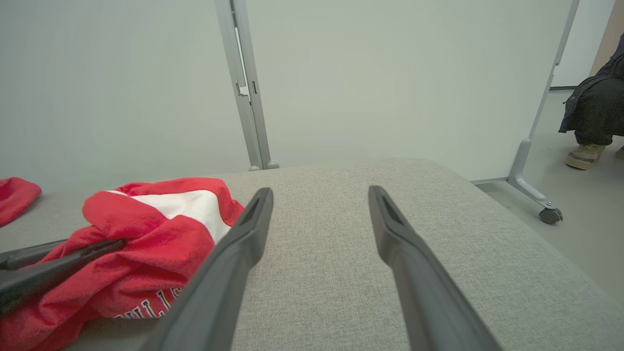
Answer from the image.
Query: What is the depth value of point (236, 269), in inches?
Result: 2.7 inches.
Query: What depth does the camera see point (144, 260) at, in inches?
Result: 6.5 inches.
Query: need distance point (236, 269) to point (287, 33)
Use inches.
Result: 26.8 inches.
